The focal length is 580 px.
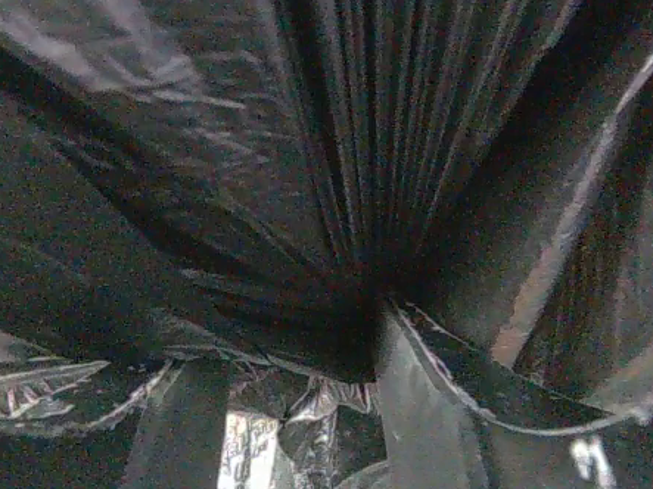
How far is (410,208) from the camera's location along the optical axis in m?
0.113

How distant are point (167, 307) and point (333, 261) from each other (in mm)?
33

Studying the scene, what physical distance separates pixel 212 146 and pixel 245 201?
0.012 meters

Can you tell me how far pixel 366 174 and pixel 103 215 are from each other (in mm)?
47

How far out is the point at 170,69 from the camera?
8.4 cm

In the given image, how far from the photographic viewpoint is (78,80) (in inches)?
3.18

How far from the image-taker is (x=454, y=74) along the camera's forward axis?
0.096 m

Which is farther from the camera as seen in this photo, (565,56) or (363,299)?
(363,299)

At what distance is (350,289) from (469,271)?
2.4 centimetres

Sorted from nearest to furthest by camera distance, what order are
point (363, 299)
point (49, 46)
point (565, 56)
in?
point (49, 46)
point (565, 56)
point (363, 299)

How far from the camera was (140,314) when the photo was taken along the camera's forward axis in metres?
0.109

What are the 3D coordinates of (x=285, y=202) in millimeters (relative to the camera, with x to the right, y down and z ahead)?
(-7, -8, 103)

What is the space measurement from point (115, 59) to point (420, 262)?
71 millimetres

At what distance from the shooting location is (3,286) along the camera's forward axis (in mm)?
101

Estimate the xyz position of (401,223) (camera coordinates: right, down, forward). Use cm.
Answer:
(1.5, -0.4, 11.5)

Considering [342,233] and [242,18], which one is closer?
[242,18]

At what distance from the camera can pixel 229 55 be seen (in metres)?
0.085

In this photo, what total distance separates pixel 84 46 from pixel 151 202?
2.9 centimetres

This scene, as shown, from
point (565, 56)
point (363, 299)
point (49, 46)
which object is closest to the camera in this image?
point (49, 46)

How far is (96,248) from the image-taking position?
0.100m

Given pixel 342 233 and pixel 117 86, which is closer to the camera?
pixel 117 86

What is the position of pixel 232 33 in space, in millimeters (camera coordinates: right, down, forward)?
(-14, -31, 83)

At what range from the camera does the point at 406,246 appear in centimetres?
11.8
